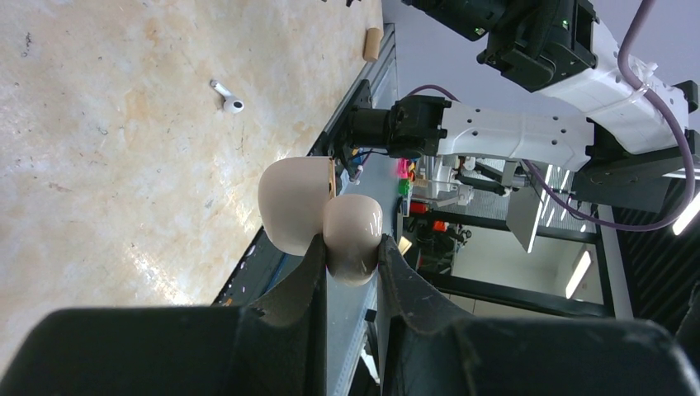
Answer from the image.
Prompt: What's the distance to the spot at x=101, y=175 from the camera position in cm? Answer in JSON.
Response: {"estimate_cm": 20.9}

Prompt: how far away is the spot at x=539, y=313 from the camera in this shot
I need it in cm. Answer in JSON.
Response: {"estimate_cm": 400.6}

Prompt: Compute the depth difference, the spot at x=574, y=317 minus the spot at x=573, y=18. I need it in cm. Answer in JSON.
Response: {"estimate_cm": 361.2}

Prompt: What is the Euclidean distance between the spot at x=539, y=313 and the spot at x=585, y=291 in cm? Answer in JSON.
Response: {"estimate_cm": 66.5}

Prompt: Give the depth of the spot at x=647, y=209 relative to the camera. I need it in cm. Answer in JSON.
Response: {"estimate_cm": 93.2}

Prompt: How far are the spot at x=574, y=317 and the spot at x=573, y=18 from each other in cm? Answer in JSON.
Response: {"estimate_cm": 449.7}

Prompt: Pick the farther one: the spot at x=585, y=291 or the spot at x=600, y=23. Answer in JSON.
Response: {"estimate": "spot at x=585, y=291"}

